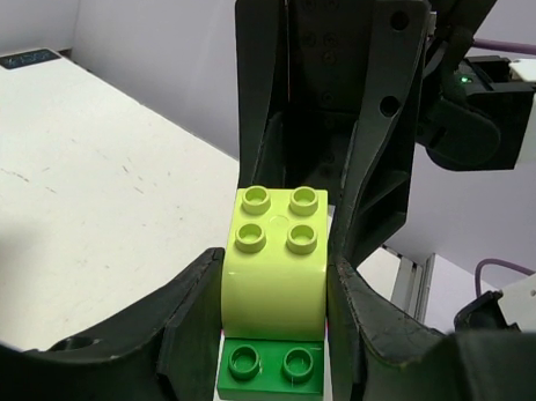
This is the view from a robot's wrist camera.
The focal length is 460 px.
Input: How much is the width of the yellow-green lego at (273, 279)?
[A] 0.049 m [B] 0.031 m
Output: [B]
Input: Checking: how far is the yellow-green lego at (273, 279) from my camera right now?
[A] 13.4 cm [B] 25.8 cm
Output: [A]
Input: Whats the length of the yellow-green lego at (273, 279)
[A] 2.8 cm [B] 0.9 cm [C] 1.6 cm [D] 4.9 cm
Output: [D]
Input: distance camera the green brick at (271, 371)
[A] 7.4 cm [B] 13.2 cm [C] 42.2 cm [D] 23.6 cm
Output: [B]
